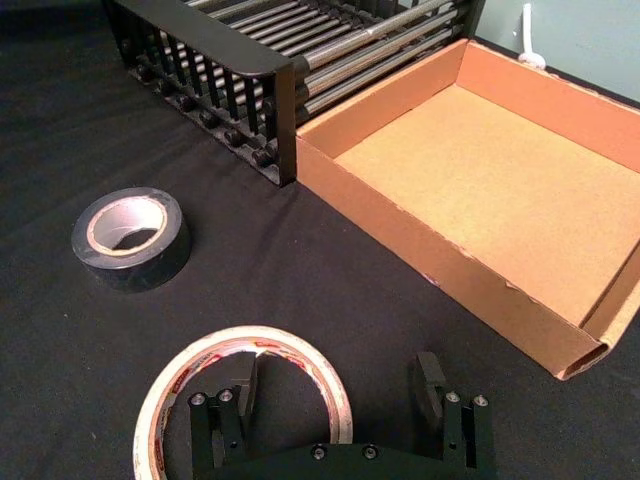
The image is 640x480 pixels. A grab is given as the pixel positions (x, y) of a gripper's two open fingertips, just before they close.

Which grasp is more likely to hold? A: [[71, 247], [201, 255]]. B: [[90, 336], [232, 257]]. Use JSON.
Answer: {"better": "A", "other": "slips"}

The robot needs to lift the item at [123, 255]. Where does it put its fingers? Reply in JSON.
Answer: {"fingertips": [[67, 278], [202, 215]]}

